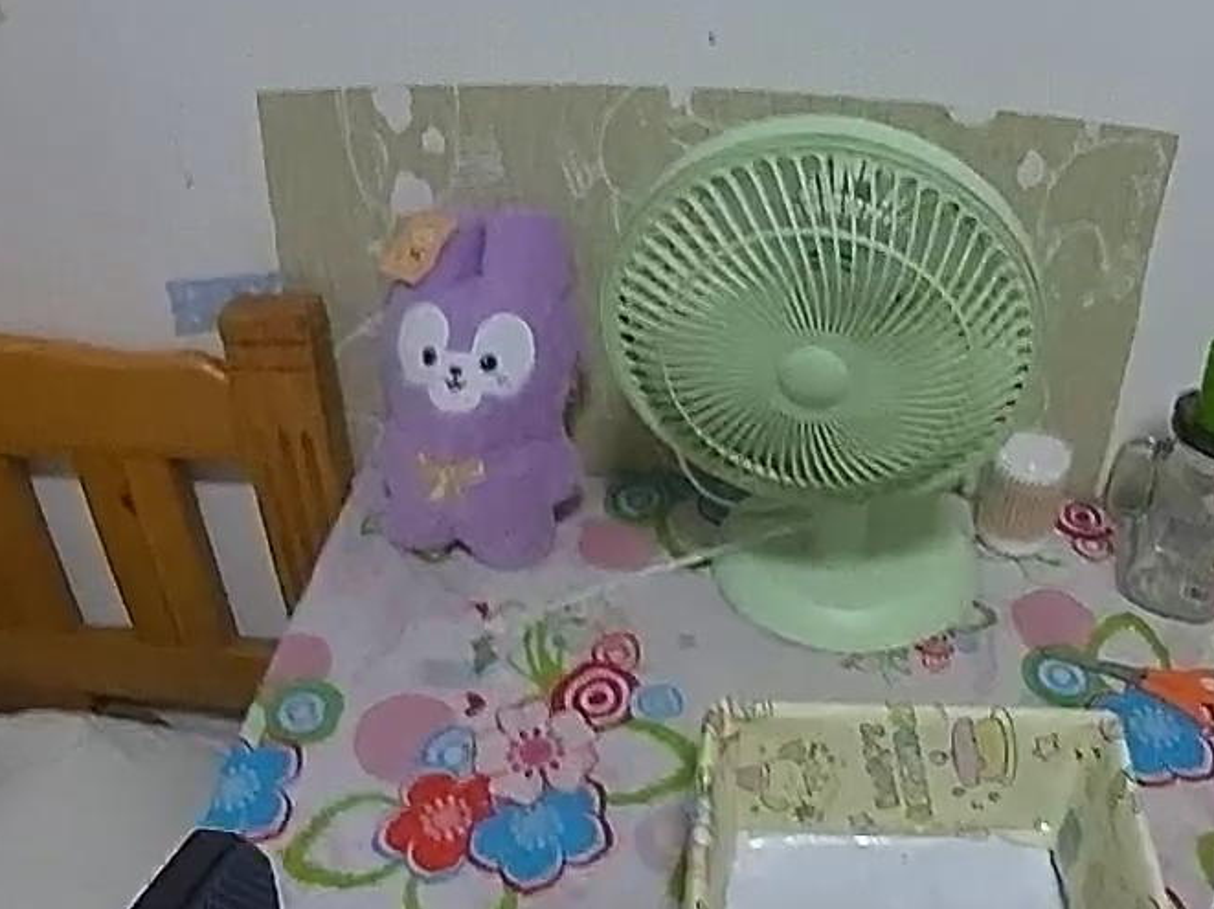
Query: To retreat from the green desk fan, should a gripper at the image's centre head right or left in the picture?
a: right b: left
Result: b
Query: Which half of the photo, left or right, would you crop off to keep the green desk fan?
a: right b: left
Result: b
